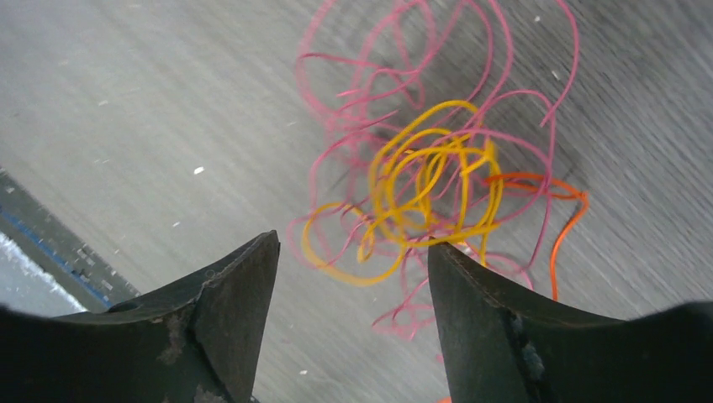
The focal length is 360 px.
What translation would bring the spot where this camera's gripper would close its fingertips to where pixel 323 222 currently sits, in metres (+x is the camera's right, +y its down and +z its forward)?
(-0.018, -0.005, 0.068)

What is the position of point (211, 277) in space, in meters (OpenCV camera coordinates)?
(-0.039, 0.020, 0.096)

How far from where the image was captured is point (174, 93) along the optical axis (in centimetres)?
21.4

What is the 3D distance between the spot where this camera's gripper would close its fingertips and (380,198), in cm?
5.1

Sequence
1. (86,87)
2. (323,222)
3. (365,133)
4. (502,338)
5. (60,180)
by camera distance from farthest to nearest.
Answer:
(60,180) → (86,87) → (323,222) → (365,133) → (502,338)

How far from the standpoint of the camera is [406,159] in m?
0.178

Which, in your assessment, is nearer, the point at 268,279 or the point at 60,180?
the point at 268,279

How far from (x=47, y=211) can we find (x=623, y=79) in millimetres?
449

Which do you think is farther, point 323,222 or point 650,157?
point 323,222

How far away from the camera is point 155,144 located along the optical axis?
24.1 centimetres

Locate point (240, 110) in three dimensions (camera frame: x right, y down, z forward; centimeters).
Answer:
(-6.6, -5.1, 20.2)

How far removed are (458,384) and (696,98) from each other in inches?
5.02

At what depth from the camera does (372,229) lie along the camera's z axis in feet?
0.675

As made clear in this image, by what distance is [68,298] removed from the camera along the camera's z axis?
41.5cm

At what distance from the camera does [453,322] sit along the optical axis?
110mm

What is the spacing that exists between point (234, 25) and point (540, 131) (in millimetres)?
151

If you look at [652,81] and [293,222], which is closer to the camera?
[652,81]

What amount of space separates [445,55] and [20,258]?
20.04 inches

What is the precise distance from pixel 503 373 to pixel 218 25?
0.633 feet

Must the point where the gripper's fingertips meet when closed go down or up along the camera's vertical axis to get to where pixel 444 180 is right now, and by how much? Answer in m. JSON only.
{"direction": "up", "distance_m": 0.027}

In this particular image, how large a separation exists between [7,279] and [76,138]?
0.331 metres

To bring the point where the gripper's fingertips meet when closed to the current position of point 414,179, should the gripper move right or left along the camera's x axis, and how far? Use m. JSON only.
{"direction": "right", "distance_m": 0.031}

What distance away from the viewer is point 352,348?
26.4cm

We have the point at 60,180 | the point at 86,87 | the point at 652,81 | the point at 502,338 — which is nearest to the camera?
the point at 502,338

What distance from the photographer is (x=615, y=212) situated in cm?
15.3

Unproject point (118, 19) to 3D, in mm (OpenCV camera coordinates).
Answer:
(-136, -104, 204)

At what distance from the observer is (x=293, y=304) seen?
26.6 cm
